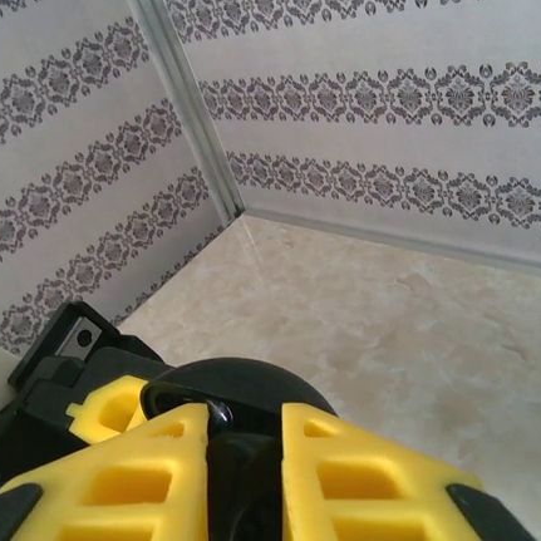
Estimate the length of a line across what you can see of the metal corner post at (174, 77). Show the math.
Real size ≈ 5.0 cm
Edge pixels: (164, 82), (191, 70)
Apparent size = sqrt((191 - 164)^2 + (82 - 70)^2) = 30 px
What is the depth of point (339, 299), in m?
0.65
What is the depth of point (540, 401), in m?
0.45
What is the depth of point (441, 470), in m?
0.07
